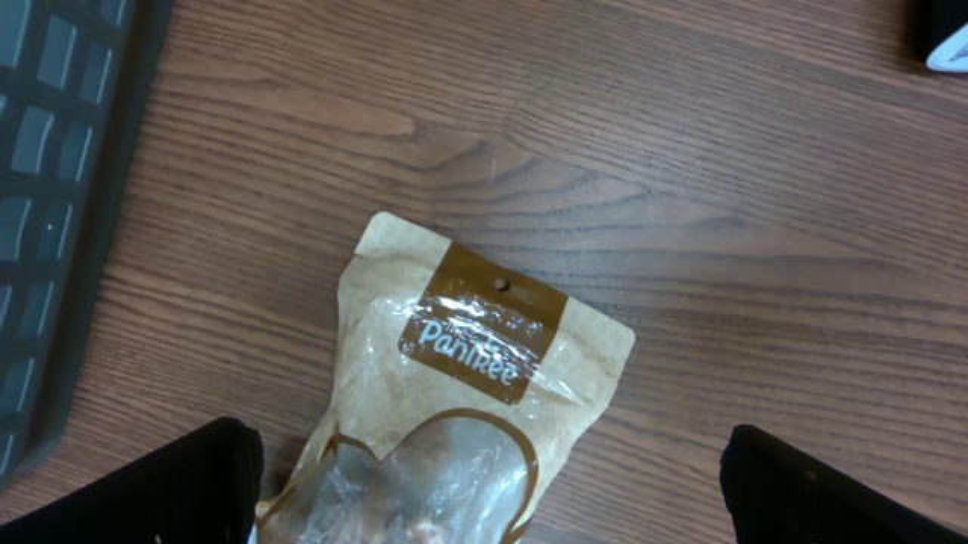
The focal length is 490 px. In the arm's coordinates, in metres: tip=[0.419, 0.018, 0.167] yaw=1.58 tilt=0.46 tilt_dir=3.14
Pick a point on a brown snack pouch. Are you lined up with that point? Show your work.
Brown snack pouch: at (481, 360)
Where the gripper would land: (482, 342)
Offset right in the image ≈ -0.001 m
Offset up in the image ≈ -0.009 m
Image right, in the arm's axes = (cos(yaw), sin(yaw)) = (cos(1.58), sin(1.58)) = (-0.009, 1.000)
Image up, in the arm's axes = (-sin(yaw), cos(yaw)) = (-1.000, -0.009)
Move = offset right × image right + offset up × image up = -0.001 × (-0.009, 1.000) + (-0.009) × (-1.000, -0.009) = (0.009, -0.001) m
New position = tip + move = (0.419, 0.018) + (0.009, -0.001) = (0.428, 0.017) m
Length of the move = √(0.009² + (-0.001)²) = 0.009 m
Lined up (within 0.02 m)? 0.009 < 0.02, so yes
